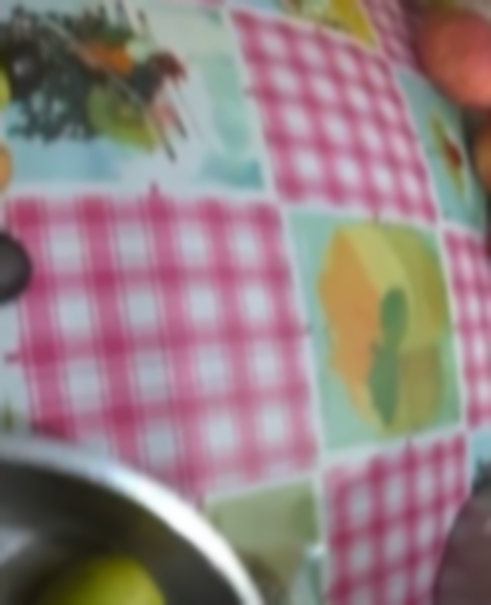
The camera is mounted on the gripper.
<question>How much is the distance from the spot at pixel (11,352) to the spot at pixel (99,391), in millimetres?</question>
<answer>36 mm</answer>
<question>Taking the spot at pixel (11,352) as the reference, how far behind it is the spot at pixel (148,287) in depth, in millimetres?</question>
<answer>34 mm</answer>
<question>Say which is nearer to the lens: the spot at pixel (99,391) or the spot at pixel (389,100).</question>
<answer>The spot at pixel (99,391)</answer>
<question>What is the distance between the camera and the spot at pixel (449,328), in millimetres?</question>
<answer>314 mm</answer>
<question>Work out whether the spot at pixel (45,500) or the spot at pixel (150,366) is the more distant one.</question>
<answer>The spot at pixel (150,366)</answer>
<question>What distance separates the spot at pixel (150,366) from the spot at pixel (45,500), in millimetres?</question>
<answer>68 mm</answer>
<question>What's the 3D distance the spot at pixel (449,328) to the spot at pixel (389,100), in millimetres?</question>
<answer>149 mm</answer>
